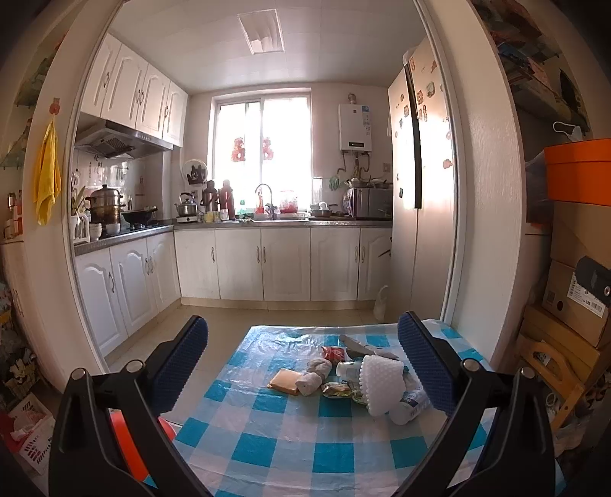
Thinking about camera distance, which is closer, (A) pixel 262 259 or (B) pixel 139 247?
(B) pixel 139 247

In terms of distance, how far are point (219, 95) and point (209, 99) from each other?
116 mm

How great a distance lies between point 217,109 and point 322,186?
1.554 m

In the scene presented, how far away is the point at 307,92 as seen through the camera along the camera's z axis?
217.9 centimetres

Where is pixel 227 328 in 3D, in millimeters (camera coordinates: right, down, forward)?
(-582, 602, 1669)

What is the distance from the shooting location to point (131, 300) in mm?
1286

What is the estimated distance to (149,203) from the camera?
2.038m

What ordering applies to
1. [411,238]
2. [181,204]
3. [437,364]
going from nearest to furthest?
[437,364] → [411,238] → [181,204]

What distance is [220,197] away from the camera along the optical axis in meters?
2.223

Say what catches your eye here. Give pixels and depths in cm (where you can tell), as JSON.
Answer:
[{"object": "white foam fruit net", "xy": [382, 382]}, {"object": "crumpled tissues", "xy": [315, 377], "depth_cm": 37.4}, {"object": "blue-checked tablecloth", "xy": [267, 440], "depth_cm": 25.7}, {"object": "orange-tan slab", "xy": [285, 380], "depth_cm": 38.9}]

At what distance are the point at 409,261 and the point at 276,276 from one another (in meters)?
1.118

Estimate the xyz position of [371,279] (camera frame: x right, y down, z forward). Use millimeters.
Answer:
(584, 253, 1924)

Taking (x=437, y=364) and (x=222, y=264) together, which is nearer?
(x=437, y=364)

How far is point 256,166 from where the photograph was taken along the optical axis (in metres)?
2.348

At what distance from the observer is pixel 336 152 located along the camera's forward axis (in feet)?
7.300

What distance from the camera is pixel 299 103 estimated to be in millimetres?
2221

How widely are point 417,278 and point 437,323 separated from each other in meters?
0.553

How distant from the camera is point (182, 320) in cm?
171.6
